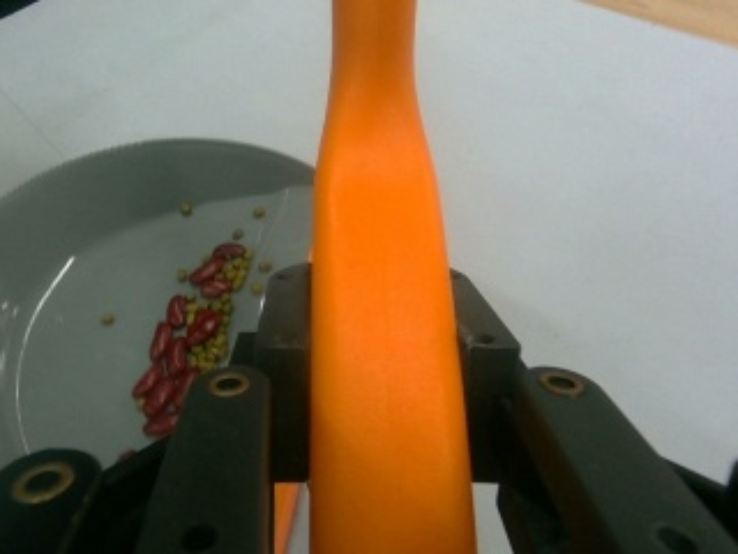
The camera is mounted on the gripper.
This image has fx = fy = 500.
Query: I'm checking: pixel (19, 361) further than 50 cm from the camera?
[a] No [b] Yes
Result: [a]
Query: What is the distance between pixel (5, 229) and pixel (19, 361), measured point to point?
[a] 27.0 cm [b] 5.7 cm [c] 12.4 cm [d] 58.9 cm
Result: [b]
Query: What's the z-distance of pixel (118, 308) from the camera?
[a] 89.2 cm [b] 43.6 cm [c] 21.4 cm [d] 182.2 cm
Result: [c]
